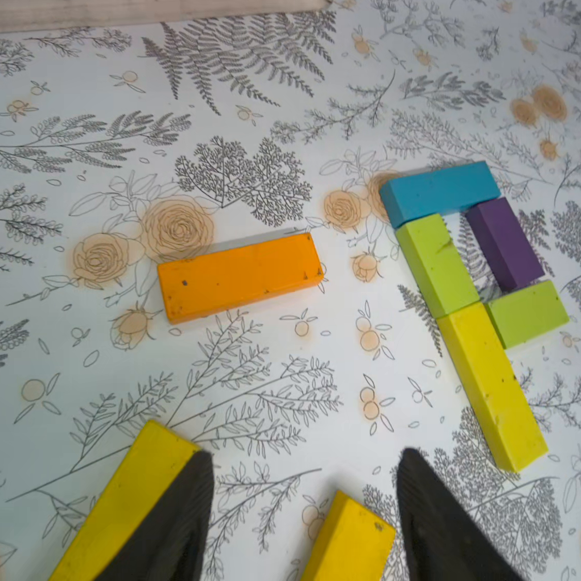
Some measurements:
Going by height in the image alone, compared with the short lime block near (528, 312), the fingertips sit lower.
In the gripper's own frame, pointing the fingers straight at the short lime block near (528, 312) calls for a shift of 15 cm right and 4 cm down.
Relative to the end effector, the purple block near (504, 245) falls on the right.
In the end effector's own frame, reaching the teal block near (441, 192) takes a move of 10 cm right, 2 cm up and 18 cm forward.
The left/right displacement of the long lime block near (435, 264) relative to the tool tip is 9 cm right.
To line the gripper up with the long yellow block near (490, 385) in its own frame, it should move 11 cm right and 6 cm down.
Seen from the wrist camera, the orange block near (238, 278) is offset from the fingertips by 3 cm left.
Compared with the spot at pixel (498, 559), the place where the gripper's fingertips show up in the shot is higher.
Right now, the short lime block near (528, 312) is 20 cm from the gripper tips.
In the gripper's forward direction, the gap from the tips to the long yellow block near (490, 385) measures 9 cm.
